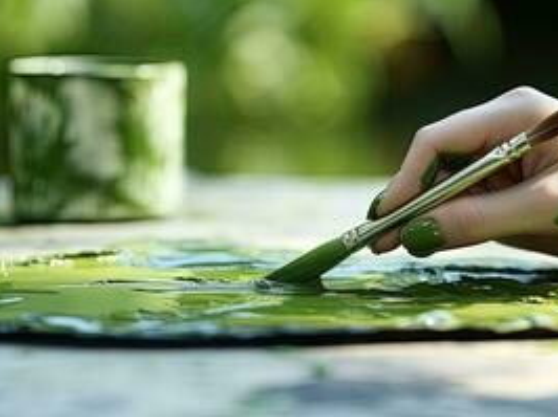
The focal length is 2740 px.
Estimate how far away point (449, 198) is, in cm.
106.8
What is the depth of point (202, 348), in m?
0.954
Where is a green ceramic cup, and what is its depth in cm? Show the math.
Position in the image: (95, 137)
Opposite edges: (11, 139), (183, 137)
Size in pixels = sqrt((183 - 11)**2 + (139 - 137)**2) = 172 px
Real size ~ 8.9 cm
Distance = focal length * real size / size in pixels = 2740 * 8.9 / 172 = 141.8 cm
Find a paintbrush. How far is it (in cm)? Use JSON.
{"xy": [433, 198], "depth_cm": 106.4}
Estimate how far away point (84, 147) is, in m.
1.407
